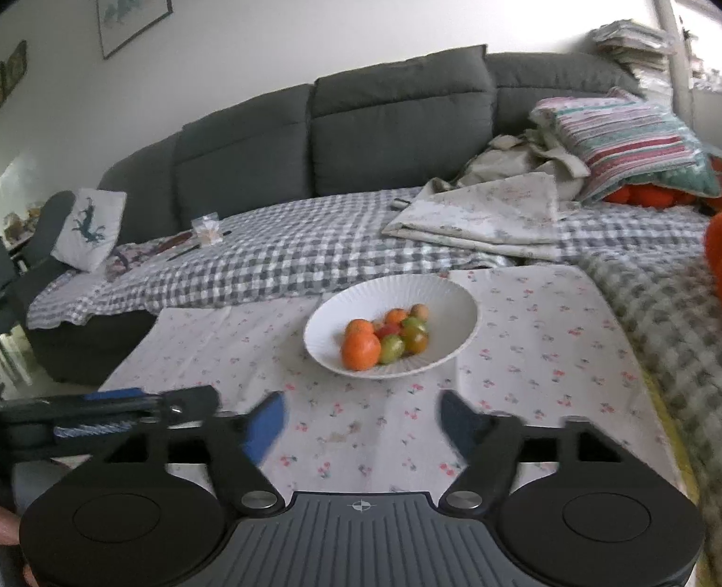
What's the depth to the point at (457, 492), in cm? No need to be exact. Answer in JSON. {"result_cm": 6}
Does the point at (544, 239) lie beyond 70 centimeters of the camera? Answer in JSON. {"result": false}
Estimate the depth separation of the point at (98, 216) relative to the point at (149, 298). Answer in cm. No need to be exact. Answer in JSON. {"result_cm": 46}
